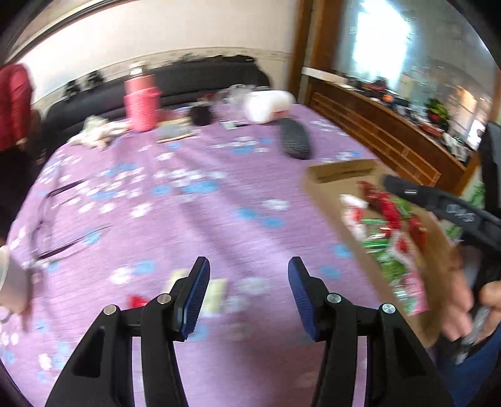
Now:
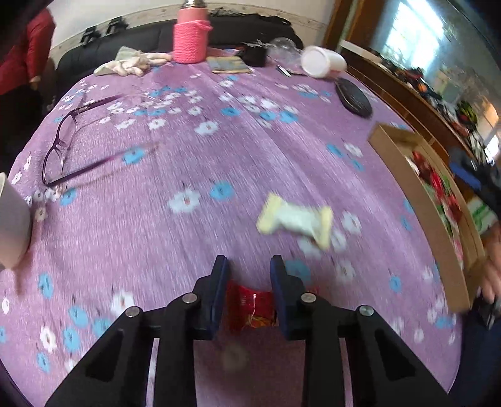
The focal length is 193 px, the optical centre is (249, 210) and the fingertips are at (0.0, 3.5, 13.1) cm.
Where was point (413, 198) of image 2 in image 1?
[346, 240]
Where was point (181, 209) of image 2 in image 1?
[119, 281]
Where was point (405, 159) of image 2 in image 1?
[334, 199]
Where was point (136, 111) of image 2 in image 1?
[95, 193]
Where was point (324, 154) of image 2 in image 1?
[235, 220]
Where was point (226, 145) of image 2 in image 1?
[152, 225]
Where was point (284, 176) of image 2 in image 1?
[190, 250]
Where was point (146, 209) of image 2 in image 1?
[100, 279]
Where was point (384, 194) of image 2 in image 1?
[303, 246]
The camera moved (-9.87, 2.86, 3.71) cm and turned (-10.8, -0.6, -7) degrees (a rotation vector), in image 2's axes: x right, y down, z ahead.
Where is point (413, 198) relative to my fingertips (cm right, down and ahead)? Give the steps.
Same point in image 1: (346, 240)
Lens distortion: too large to triangulate
Estimated depth ≈ 18.8 cm
Right of the camera ≈ 22.0 cm
Down from the camera ≈ -1.7 cm
From the fingertips = (right, down, depth) − fingertips = (22.0, -1.7, 18.8) − (0.0, 3.5, 13.1) = (22.0, -5.2, 5.7) cm
Would the fingertips close on that exact spot? no
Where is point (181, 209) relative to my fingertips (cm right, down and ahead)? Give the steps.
Same point in image 1: (119, 281)
Lens distortion: too large to triangulate
Estimated depth ≈ 14.6 cm
Right of the camera ≈ -5.3 cm
Down from the camera ≈ -0.1 cm
From the fingertips = (right, down, depth) − fingertips = (-5.3, -0.1, 14.6) − (0.0, 3.5, 13.1) = (-5.3, -3.6, 1.5) cm
Would the fingertips close on that exact spot? no
